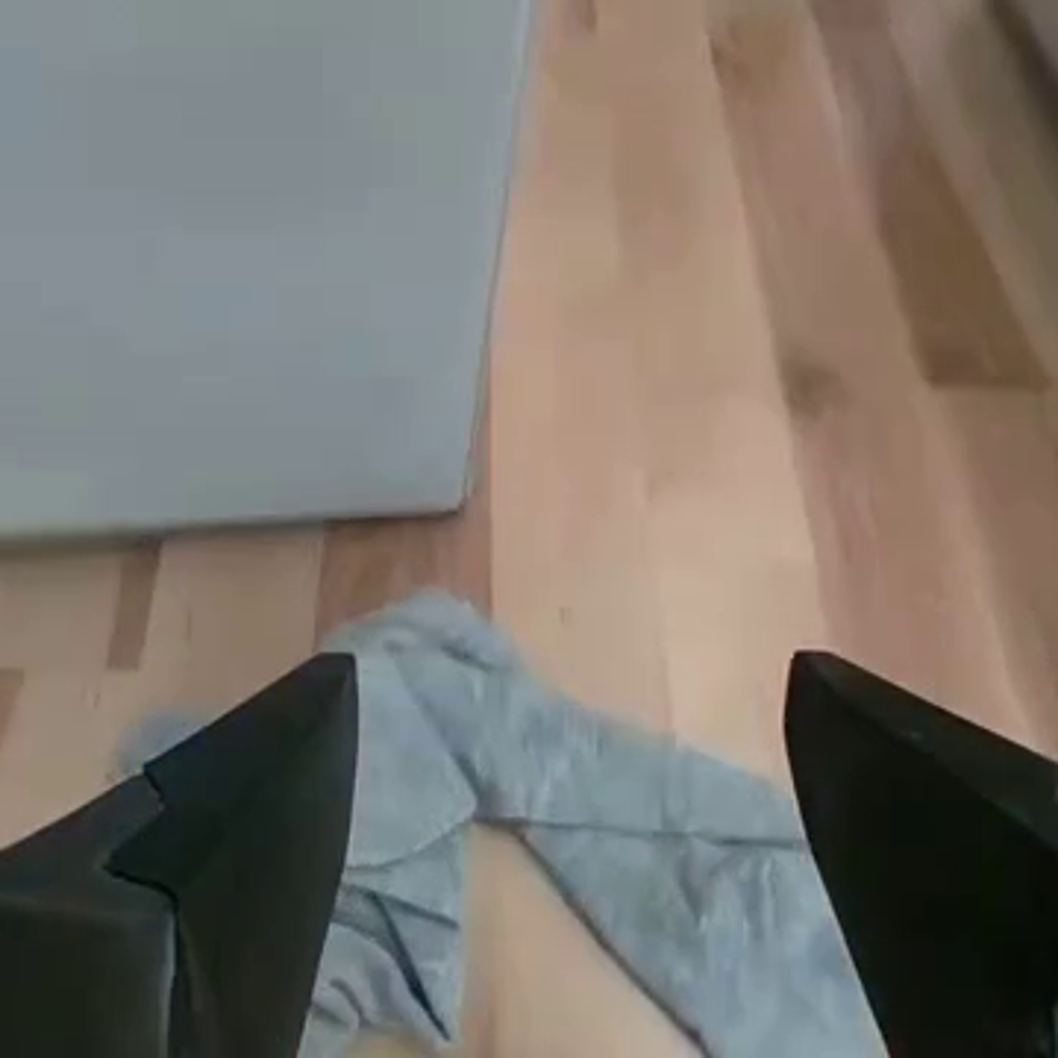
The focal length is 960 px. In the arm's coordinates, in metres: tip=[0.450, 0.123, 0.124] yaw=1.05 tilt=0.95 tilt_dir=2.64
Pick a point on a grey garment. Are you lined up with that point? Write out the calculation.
Grey garment: pixel (612, 856)
Where the gripper would land, going straight down: (533, 924)
Error right in the image ≈ 0.018 m
Error up in the image ≈ 0.015 m
Image right, in the arm's axes = (cos(yaw), sin(yaw)) = (cos(1.05), sin(1.05)) = (0.498, 0.867)
Image up, in the arm's axes = (-sin(yaw), cos(yaw)) = (-0.867, 0.498)
Move = error right * image right + error up * image up = 0.018 * (0.498, 0.867) + 0.015 * (-0.867, 0.498) = (-0.004, 0.023) m
New position = tip + move = (0.450, 0.123) + (-0.004, 0.023) = (0.446, 0.146) m
Length of the move = sqrt((-0.004)^2 + 0.023^2) = 0.023 m
Lined up (within 0.02 m)? 0.023 >= 0.02, so no
